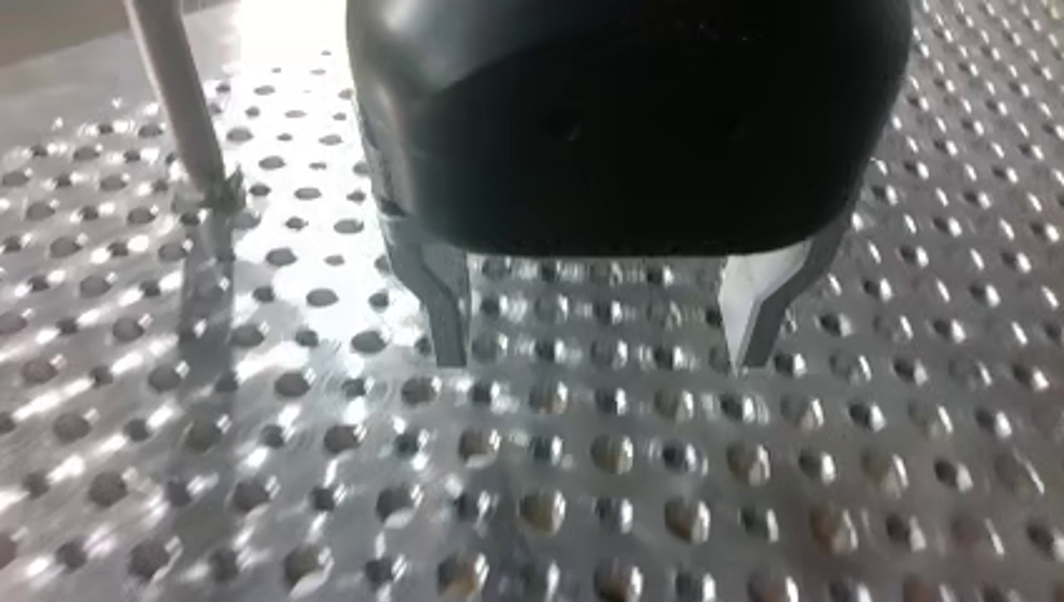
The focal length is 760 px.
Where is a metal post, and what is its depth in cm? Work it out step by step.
Position in the image: (166, 81)
Endpoints: (158, 97), (199, 86)
Apparent size = √((199 - 158)² + (97 - 86)²) = 42 px
Actual size ≈ 1.0 cm
Depth = focal length · actual size / apparent size = 760 · 1.0 / 42 = 18.1 cm
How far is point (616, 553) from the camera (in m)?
0.144
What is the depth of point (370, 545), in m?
0.144
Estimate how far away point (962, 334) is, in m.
0.190
